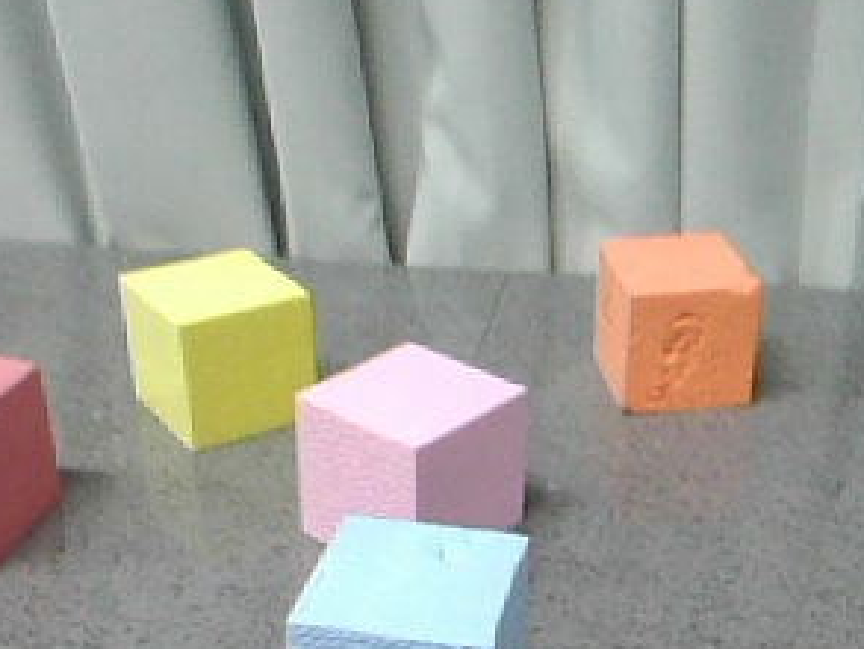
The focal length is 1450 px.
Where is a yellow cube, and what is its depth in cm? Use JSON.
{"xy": [219, 325], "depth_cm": 59.1}
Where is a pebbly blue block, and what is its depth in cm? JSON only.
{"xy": [408, 612], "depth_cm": 41.2}
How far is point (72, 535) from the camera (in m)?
0.55
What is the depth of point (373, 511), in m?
0.52
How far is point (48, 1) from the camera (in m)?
0.75
